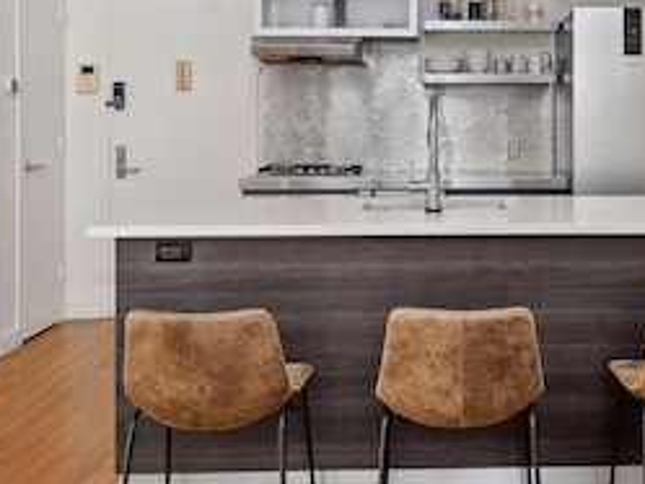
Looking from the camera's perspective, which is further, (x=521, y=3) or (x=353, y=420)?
(x=521, y=3)

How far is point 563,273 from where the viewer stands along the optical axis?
3145 mm

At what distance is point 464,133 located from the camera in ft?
19.3

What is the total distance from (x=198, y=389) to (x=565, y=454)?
1.29 metres

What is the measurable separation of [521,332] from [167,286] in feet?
4.04

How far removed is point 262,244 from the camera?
3.22 meters

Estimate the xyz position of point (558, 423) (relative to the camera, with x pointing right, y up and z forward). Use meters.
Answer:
(0.80, -0.61, 3.21)

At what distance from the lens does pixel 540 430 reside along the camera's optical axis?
10.6 ft

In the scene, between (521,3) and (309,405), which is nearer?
(309,405)

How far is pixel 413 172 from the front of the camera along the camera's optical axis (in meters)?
5.96

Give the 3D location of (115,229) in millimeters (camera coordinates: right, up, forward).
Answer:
(-638, 50, 3136)

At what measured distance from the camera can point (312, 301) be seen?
323 centimetres

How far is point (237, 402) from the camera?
2.76 m

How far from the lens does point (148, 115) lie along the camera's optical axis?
246 inches

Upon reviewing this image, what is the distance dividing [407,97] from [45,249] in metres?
2.39

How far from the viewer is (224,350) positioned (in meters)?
2.71

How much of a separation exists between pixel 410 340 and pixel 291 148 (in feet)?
11.7

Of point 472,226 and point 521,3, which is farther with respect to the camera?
point 521,3

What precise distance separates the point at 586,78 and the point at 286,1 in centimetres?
183

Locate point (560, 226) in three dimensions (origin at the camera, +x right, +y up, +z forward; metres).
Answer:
(0.77, 0.05, 2.99)

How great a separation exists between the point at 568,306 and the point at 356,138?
10.0 feet
